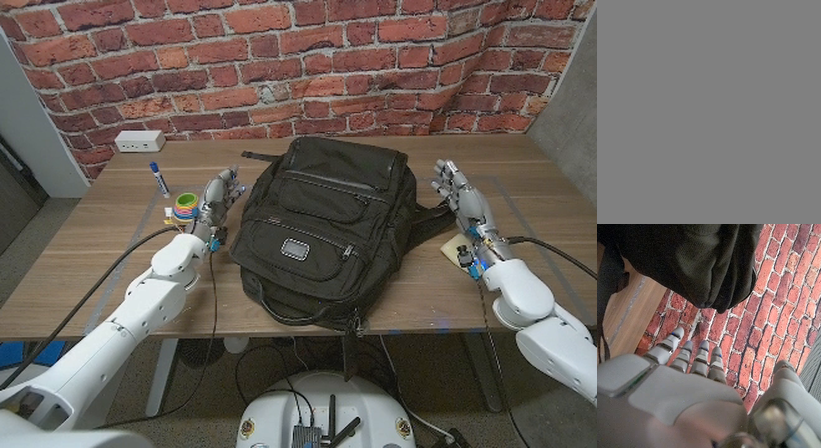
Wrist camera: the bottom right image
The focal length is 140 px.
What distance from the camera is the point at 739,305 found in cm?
68.1

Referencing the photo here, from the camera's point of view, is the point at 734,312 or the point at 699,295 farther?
the point at 734,312

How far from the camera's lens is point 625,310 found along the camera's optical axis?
32.9 centimetres

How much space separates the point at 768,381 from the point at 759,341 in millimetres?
204

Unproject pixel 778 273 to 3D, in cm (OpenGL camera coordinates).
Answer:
(37.3, 30.6, -72.1)

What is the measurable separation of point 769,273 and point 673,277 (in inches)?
27.30

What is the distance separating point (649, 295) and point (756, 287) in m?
0.505

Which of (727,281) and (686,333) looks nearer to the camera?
(727,281)

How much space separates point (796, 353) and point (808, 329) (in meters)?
0.142

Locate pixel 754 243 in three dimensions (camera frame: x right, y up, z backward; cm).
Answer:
(4.8, 8.9, -14.4)

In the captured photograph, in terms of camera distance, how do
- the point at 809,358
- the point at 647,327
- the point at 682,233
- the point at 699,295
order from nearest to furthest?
the point at 682,233, the point at 699,295, the point at 647,327, the point at 809,358

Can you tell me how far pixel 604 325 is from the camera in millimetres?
273

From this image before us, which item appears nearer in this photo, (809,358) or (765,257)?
(765,257)

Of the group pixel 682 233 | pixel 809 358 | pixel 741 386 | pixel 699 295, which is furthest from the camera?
pixel 809 358

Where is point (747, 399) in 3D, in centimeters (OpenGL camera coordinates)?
(19.0, -29.0, -66.0)

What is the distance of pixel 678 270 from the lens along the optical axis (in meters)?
0.139

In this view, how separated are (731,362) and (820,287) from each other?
0.663m

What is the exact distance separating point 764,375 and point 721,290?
2.040 feet

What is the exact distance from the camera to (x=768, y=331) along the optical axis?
2.343ft

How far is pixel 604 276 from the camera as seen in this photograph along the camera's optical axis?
0.162 meters

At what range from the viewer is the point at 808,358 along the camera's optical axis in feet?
4.992

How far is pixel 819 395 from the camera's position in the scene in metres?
1.255

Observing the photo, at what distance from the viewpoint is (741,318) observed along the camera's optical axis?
2.237ft
